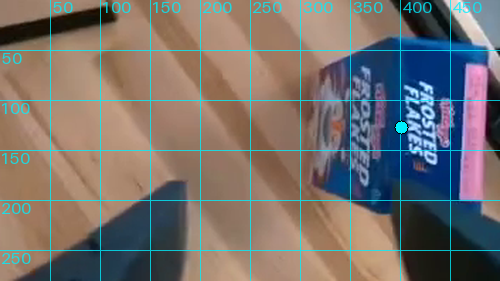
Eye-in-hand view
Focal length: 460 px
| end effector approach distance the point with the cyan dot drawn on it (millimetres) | 72 |
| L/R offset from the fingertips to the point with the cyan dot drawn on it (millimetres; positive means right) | 47 |
